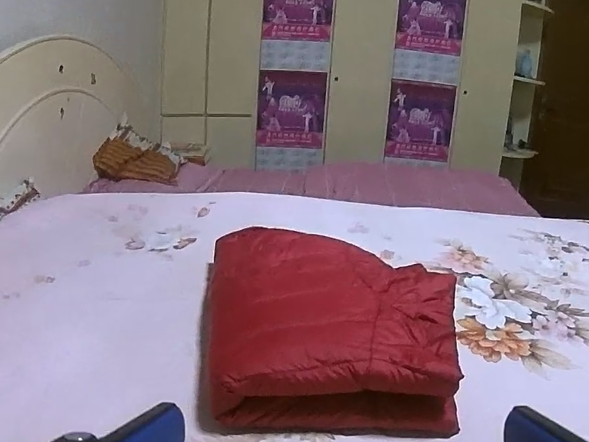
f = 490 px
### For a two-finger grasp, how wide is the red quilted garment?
The red quilted garment: about 229 millimetres.

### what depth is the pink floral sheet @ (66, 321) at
487 millimetres, roughly.

